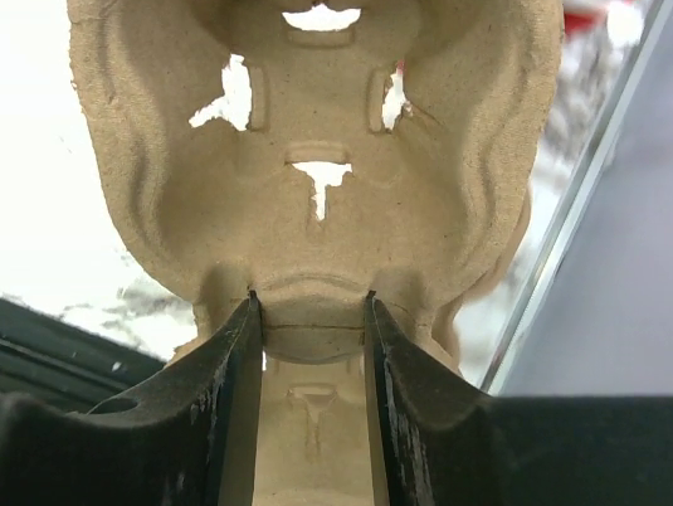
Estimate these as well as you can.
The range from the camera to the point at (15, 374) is 0.355 m.
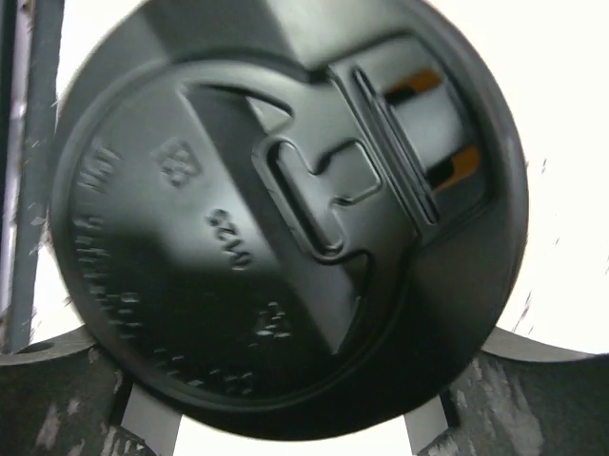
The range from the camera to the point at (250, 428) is 0.070 m.
